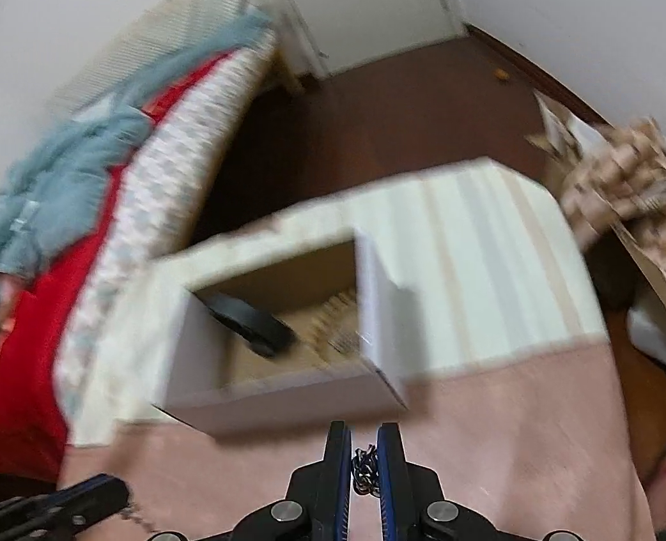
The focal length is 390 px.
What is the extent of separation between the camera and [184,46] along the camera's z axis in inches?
71.42

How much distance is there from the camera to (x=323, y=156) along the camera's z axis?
4.863ft

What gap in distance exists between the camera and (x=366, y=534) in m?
0.21

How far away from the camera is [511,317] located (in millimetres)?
272

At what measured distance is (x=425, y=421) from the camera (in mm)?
249

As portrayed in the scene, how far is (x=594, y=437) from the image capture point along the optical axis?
0.19 metres

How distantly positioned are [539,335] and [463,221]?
0.14 meters

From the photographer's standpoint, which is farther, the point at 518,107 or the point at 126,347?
the point at 518,107

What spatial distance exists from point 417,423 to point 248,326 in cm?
15.3

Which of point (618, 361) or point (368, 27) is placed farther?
point (368, 27)

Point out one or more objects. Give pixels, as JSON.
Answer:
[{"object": "heavy silver chain", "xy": [364, 469]}]

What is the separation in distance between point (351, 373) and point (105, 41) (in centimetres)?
251.1

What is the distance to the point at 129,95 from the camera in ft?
5.81

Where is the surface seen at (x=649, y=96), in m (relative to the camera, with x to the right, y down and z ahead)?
(0.727, -0.460, 0.647)

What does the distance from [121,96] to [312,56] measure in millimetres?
1100

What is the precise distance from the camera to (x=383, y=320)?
0.27 meters

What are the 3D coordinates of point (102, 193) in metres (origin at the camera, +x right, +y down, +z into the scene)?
(-0.488, -0.181, 0.726)

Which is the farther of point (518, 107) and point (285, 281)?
point (518, 107)
